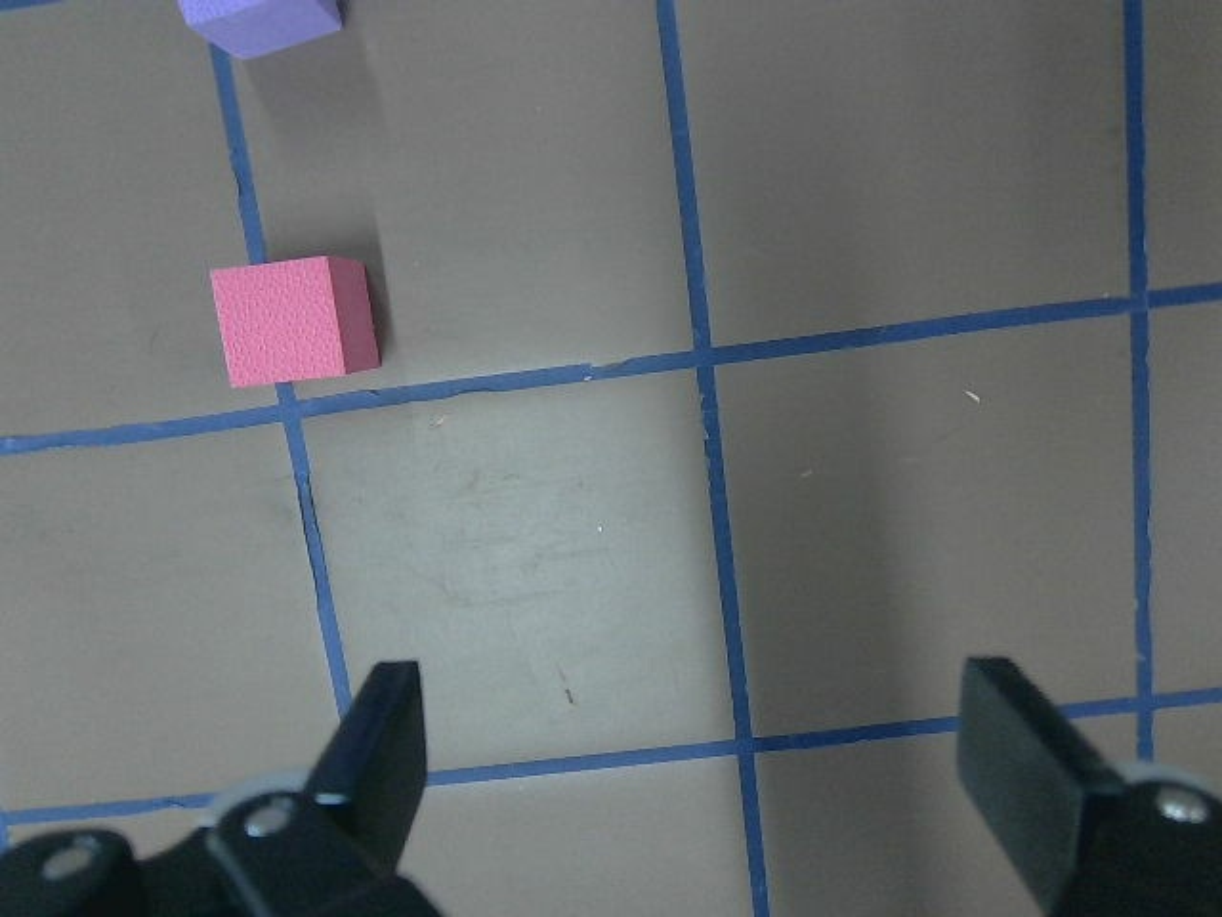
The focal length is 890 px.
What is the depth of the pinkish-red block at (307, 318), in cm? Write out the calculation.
Actual size ≈ 7.7 cm
Edges: (220, 330), (370, 311)
Apparent size = sqrt((370 - 220)^2 + (330 - 311)^2) = 151 px
Distance = focal length * actual size / apparent size = 890 * 7.7 / 151 = 45.4 cm
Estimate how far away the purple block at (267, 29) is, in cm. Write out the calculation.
Actual size ≈ 7.5 cm
Edges: (193, 29), (338, 29)
Apparent size = 338 - 193 = 145 px
Distance = focal length * actual size / apparent size = 890 * 7.5 / 145 = 46.0 cm
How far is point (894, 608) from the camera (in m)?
0.53
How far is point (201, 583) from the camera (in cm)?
53.5
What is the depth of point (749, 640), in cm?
53.3
